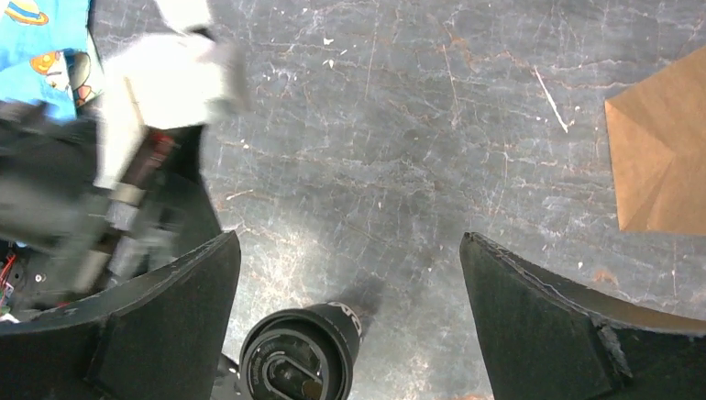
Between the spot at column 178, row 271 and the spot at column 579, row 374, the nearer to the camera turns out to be the spot at column 579, row 374.
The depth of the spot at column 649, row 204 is 0.31 m.
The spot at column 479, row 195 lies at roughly 0.38 m from the camera.
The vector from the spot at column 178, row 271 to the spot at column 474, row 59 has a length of 0.36 m.
